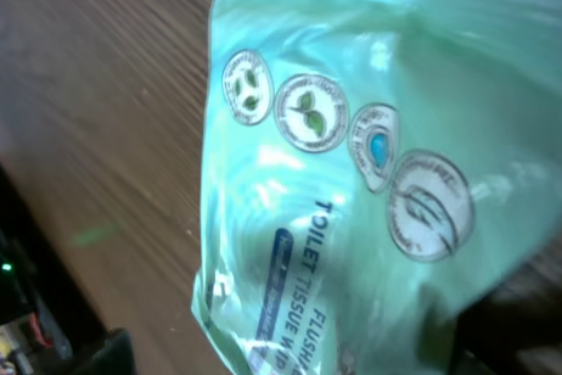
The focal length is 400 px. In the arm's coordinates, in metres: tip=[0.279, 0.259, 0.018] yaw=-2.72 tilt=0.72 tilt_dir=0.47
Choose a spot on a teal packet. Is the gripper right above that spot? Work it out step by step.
Teal packet: pixel (426, 112)
Spot straight below the gripper: (316, 322)
Offset right in the image ≈ 0.017 m
Offset up in the image ≈ 0.056 m
Image right, in the arm's axes = (cos(yaw), sin(yaw)) = (cos(-2.72), sin(-2.72)) = (-0.912, -0.409)
Image up, in the arm's axes = (-sin(yaw), cos(yaw)) = (0.409, -0.912)
Move = offset right * image right + offset up * image up = 0.017 * (-0.912, -0.409) + 0.056 * (0.409, -0.912) = (0.007, -0.058) m
New position = tip + move = (0.279, 0.259) + (0.007, -0.058) = (0.286, 0.201) m
Length of the move = sqrt(0.007^2 + (-0.058)^2) = 0.058 m
Lined up (within 0.02 m)? 0.058 >= 0.02, so no
